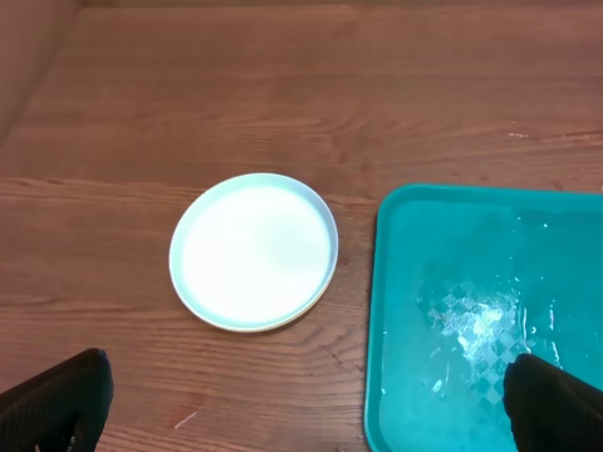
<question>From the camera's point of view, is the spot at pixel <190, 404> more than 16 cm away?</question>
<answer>Yes.</answer>
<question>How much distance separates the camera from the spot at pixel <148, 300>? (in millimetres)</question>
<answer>461 mm.</answer>
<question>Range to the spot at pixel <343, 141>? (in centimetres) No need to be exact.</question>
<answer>54 cm.</answer>
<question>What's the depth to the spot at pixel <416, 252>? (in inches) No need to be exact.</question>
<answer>18 in.</answer>
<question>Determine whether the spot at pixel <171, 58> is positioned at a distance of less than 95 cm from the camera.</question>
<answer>Yes.</answer>
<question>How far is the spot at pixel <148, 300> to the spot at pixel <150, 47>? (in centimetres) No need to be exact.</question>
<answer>45 cm.</answer>
